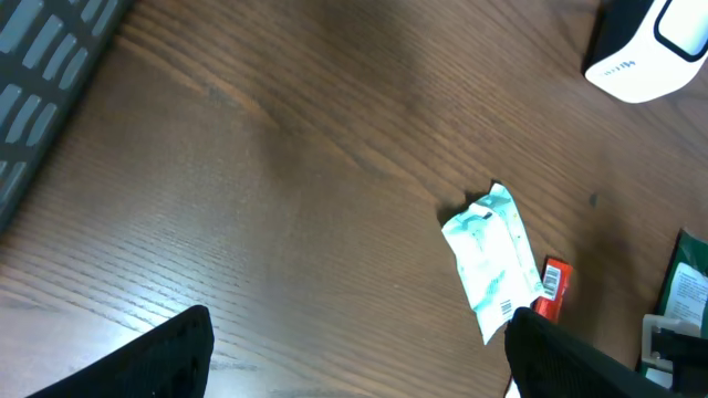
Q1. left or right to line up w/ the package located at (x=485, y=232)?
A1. right

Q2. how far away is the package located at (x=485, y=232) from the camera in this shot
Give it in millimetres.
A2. 317

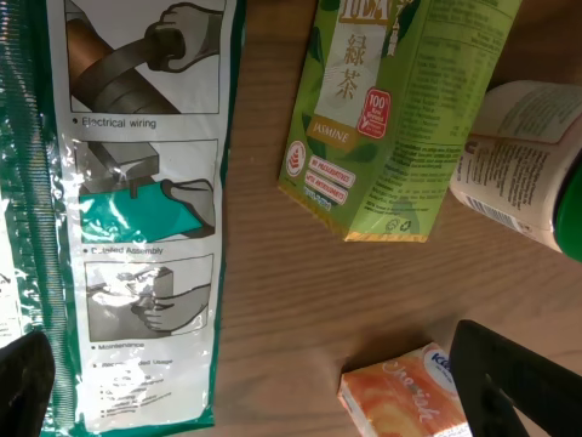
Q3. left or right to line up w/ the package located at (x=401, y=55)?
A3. right

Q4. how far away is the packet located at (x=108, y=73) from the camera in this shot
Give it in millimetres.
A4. 125

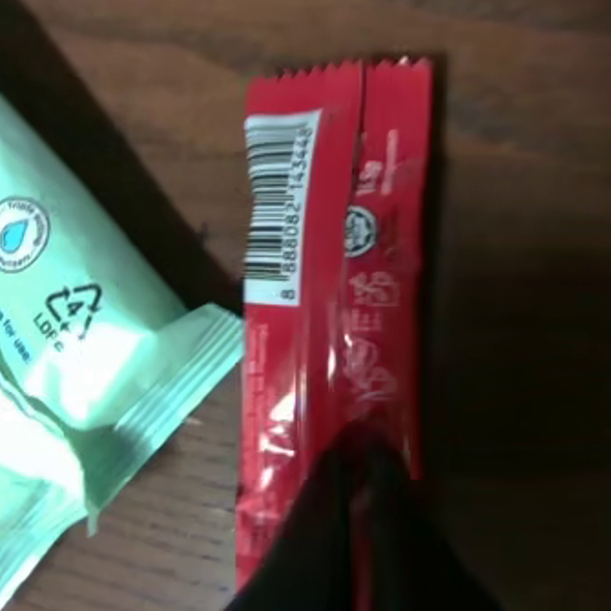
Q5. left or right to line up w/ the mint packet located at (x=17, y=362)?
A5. left

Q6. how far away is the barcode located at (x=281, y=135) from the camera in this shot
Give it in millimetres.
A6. 99

